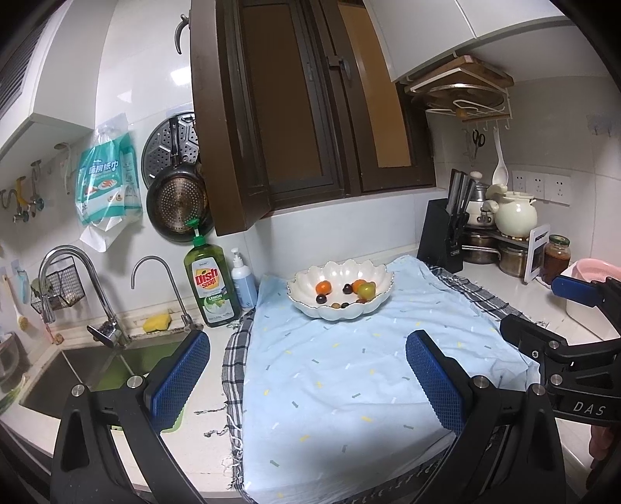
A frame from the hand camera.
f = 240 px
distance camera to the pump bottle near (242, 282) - 64 centimetres
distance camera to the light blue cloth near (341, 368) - 41 centimetres
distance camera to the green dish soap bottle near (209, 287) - 58 centimetres
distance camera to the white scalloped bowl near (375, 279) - 66 centimetres
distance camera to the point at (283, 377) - 41 centimetres
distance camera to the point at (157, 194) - 54 centimetres
